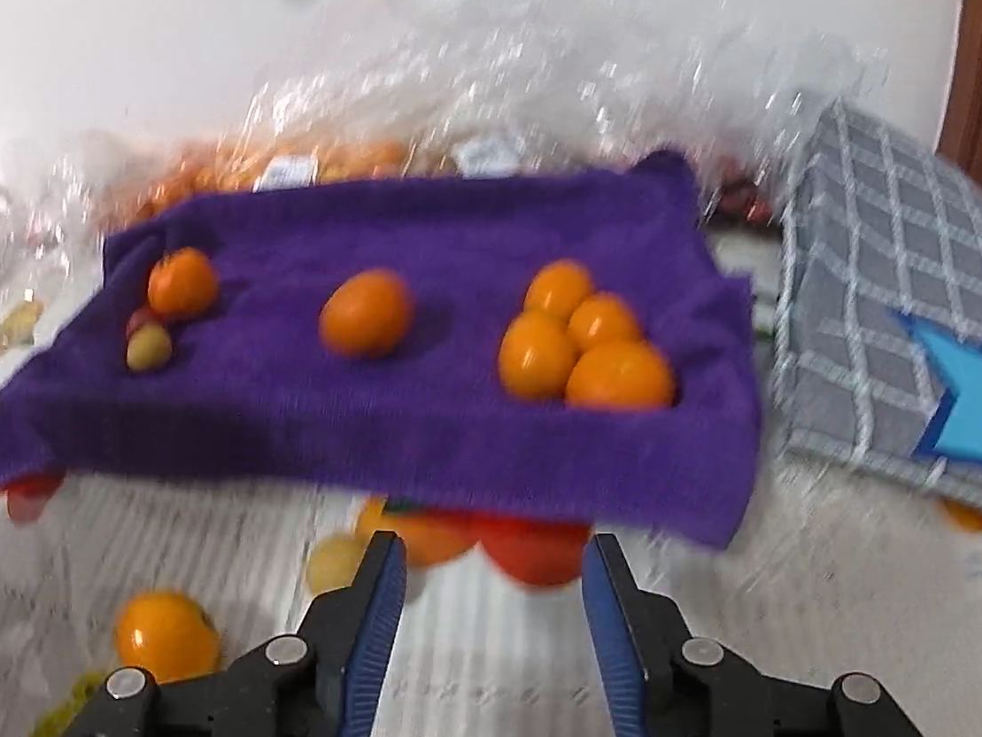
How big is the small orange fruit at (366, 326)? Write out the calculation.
Actual span ≈ 4.0 cm
Edge pixels: (366, 271), (366, 357)
Span in the image = 357 − 271 = 86 px
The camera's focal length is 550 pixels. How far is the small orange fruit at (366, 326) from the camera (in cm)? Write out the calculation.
Distance = focal length × actual span ÷ span in the image = 550 × 4.0 ÷ 86 = 25.6 cm
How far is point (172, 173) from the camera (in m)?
0.385
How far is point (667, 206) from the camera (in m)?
0.295
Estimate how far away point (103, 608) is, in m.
0.161
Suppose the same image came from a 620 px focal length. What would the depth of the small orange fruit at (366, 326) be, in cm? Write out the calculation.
Distance = focal length × actual span ÷ span in the image = 620 × 4.0 ÷ 86 = 28.8 cm
